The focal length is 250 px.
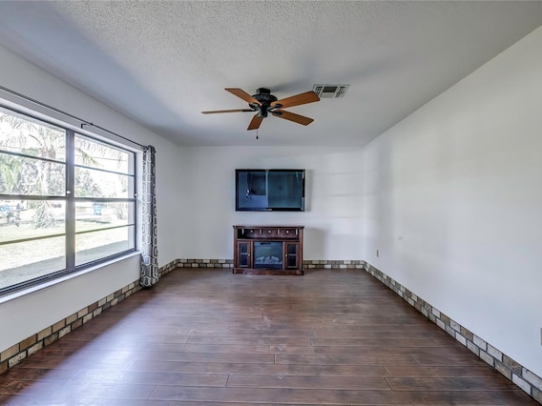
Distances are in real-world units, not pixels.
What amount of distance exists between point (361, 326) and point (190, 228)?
3.94 meters

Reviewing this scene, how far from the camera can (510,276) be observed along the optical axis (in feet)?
6.44

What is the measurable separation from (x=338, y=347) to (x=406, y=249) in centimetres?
188

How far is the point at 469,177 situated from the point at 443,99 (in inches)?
38.0

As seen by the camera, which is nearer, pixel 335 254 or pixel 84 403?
pixel 84 403

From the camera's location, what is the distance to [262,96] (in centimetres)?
255

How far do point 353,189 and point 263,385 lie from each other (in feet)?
13.9

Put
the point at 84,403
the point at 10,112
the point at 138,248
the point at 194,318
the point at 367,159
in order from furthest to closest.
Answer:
1. the point at 367,159
2. the point at 138,248
3. the point at 194,318
4. the point at 10,112
5. the point at 84,403

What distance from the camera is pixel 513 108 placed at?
194cm

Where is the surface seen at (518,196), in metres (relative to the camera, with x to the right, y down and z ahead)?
(1.92, -0.05, 1.90)

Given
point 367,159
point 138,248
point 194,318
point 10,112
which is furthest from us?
point 367,159

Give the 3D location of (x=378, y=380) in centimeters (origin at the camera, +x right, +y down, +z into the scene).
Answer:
(85, 141, 195)

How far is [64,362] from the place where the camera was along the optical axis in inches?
85.5

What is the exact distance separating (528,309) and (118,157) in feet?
16.0

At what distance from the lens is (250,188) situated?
5250mm

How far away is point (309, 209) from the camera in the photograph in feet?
17.5

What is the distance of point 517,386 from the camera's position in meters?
1.88

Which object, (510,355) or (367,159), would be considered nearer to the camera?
(510,355)

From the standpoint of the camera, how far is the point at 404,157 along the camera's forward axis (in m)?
3.64

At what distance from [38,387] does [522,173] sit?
4.02 meters

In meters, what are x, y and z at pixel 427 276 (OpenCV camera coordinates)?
(1.93, 0.91, 3.02)

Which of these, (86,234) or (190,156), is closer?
(86,234)

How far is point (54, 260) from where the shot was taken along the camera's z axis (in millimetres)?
2642
